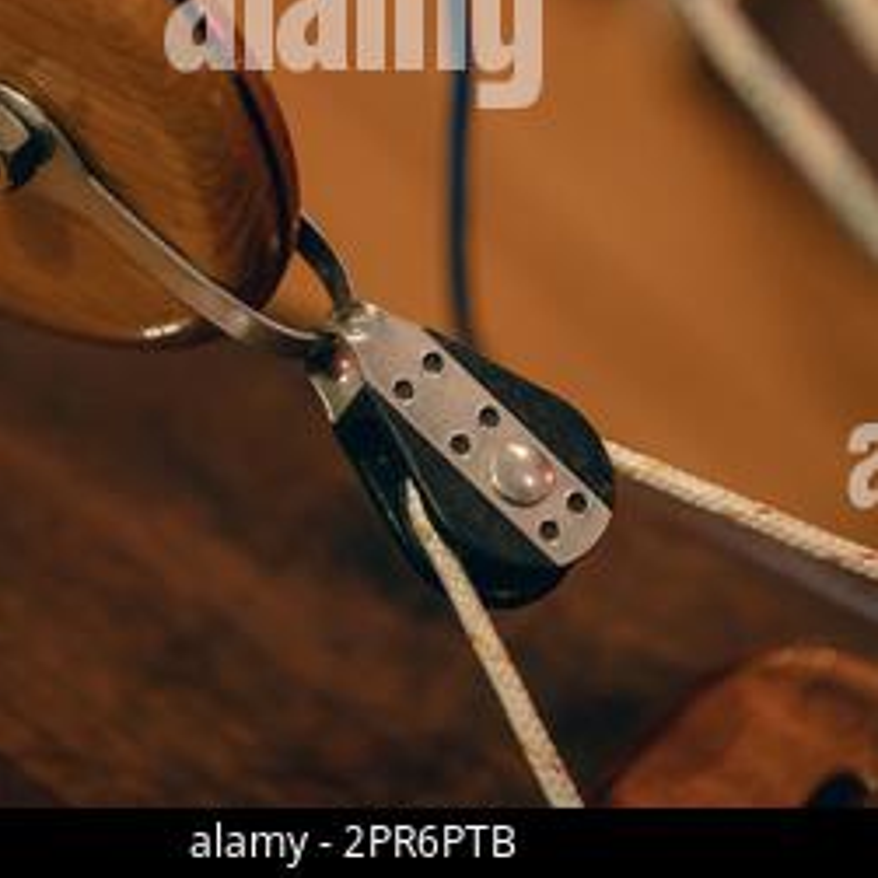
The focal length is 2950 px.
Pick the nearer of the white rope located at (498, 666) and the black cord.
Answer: Going with the white rope.
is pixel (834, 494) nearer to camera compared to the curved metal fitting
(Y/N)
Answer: N
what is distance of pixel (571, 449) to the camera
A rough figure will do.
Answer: I'd estimate 42 centimeters.
